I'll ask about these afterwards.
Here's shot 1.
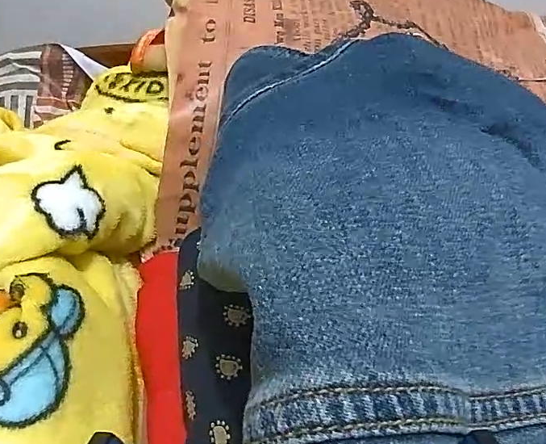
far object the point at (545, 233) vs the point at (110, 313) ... point at (110, 313)
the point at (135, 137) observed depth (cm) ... 32
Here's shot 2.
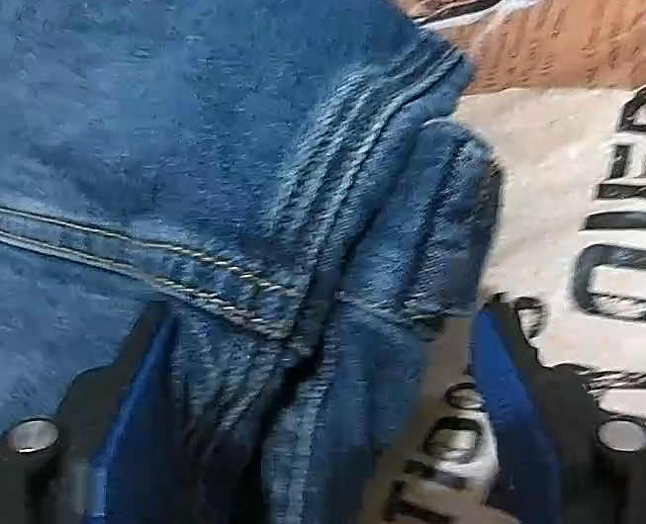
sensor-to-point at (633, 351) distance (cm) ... 16
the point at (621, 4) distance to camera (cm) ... 23
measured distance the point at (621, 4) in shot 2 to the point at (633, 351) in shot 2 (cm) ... 16
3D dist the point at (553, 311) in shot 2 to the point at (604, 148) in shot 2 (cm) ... 7
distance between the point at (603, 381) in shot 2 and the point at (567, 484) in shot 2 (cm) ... 10
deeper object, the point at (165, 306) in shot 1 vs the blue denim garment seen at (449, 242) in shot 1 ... point at (165, 306) in shot 1
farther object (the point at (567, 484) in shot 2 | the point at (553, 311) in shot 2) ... point at (553, 311) in shot 2
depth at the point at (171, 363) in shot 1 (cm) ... 22
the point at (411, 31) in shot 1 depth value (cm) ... 45
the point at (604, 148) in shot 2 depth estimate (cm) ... 20
